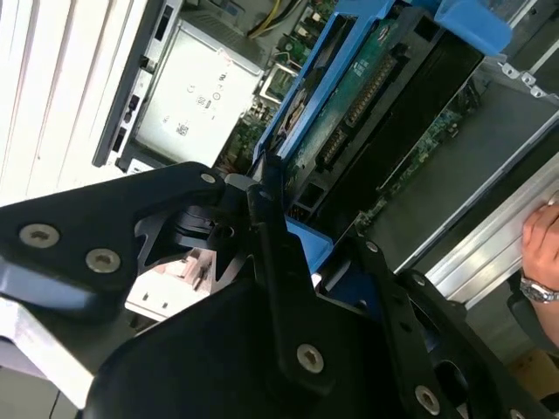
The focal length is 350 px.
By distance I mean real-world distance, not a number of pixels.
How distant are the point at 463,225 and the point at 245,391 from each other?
346 mm

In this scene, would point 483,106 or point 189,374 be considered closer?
point 189,374

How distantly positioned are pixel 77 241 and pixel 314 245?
81 millimetres

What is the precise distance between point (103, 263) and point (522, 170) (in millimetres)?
362

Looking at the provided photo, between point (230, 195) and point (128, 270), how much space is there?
5.2cm

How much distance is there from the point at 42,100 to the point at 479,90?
22.74 inches

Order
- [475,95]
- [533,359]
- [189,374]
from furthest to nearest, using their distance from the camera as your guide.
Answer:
[533,359]
[475,95]
[189,374]

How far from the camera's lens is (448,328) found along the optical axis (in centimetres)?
10.4

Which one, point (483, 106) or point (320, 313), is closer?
point (320, 313)

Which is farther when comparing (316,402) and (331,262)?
(331,262)

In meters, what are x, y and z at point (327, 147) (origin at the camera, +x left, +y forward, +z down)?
(-0.018, 0.126, -0.022)

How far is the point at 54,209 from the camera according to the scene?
7.5 cm

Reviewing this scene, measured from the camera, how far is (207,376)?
0.061 metres

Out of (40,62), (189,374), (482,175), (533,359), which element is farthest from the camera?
(533,359)

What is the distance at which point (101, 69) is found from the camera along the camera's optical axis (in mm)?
448

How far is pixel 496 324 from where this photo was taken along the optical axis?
1.805m

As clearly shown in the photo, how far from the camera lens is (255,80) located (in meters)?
0.299

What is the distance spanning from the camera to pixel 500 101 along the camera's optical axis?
38.8cm

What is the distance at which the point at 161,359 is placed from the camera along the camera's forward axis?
0.198ft

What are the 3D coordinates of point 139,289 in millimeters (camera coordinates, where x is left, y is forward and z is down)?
(262, 650, 156)

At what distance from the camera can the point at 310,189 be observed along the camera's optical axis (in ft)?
0.433

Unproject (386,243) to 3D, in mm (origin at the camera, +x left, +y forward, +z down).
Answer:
(-144, 460, 49)

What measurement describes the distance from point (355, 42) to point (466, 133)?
0.353m
